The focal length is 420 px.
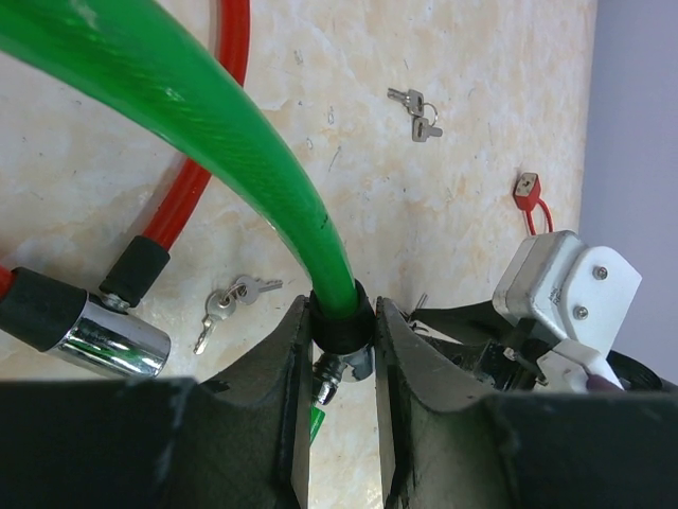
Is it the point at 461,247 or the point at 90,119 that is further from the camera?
the point at 461,247

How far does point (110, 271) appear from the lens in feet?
0.524

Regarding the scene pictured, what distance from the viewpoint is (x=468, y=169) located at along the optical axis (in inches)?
15.24

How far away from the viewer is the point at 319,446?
272 millimetres

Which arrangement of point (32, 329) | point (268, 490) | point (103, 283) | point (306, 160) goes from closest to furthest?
point (268, 490)
point (32, 329)
point (103, 283)
point (306, 160)

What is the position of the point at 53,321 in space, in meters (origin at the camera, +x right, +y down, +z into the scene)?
(-0.097, 0.022, 0.136)

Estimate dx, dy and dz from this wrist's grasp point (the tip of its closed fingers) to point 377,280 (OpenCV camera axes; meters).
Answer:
(0.023, -0.001, 0.151)

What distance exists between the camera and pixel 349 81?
10.19 inches

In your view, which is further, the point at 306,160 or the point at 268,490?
the point at 306,160

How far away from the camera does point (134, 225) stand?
17.3 cm

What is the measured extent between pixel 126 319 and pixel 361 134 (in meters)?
0.182

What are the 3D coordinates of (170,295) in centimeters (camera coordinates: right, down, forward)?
(-8.0, 1.8, 18.8)

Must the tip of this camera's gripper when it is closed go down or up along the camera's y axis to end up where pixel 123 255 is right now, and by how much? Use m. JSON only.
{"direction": "up", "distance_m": 0.019}

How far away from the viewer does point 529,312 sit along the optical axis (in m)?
0.163

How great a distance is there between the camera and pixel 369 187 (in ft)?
0.929

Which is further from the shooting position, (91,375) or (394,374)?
(91,375)

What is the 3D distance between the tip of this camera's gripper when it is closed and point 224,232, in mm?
88

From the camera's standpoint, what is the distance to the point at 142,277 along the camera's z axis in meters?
0.163

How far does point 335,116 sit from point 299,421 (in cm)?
20.0

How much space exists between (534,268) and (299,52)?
0.549ft

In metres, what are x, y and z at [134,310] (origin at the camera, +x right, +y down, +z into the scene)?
(-0.091, 0.024, 0.177)

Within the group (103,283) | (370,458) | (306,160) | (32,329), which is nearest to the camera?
(32,329)

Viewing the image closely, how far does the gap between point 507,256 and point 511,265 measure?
1.023ft

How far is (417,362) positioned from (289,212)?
4.2 centimetres

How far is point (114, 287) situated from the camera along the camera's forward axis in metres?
0.156

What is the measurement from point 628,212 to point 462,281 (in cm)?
46.4

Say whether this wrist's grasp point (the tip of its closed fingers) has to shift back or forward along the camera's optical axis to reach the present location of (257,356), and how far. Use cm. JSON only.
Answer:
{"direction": "back", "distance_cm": 5.6}
